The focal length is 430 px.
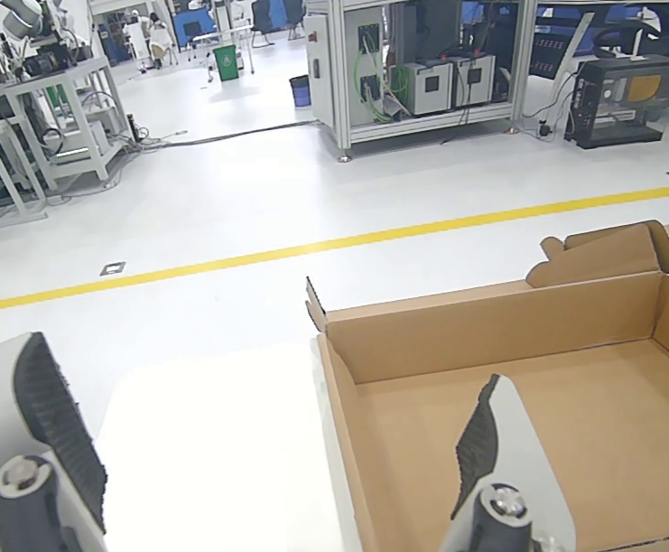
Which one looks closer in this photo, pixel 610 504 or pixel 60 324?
pixel 610 504

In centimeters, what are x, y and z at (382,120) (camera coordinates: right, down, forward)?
(31.5, -105.5, 328.1)

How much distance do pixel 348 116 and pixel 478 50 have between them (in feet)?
3.54

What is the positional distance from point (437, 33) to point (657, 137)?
5.193 ft

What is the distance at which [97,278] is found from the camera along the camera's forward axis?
216.8 centimetres

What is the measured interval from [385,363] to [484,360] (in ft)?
0.31

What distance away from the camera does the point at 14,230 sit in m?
2.92

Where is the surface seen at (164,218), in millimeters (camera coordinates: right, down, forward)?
(-1085, -382, 2753)

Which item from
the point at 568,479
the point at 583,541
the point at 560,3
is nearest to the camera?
the point at 583,541

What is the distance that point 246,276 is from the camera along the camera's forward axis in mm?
2034

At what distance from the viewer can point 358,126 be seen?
3.27 meters

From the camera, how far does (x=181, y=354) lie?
1.59 m

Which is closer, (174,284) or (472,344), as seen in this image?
(472,344)

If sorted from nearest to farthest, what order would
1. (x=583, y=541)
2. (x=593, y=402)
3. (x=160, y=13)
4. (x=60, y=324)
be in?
(x=583, y=541) → (x=593, y=402) → (x=60, y=324) → (x=160, y=13)

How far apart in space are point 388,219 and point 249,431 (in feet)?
6.85

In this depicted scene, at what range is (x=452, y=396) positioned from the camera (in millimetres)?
393

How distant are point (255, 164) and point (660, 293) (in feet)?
10.56

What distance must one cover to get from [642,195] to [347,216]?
4.696 ft

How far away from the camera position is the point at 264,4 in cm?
656.5

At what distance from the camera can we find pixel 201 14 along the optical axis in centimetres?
693.3

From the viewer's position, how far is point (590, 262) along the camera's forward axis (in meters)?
0.54

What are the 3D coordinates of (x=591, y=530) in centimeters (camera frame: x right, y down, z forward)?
(17.2, 16.6, 28.0)

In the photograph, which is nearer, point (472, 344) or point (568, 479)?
point (568, 479)
